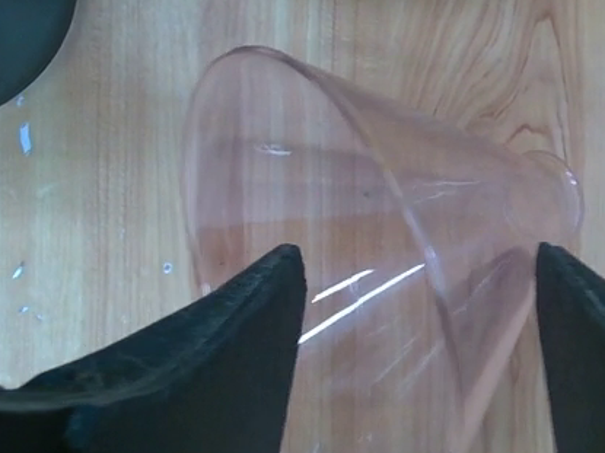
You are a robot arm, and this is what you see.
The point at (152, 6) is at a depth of 19.4 centimetres.
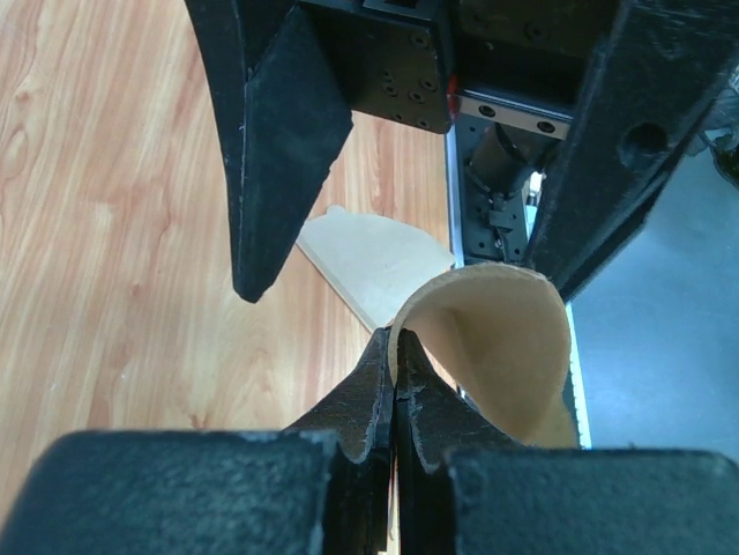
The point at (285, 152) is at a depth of 15.3 centimetres.
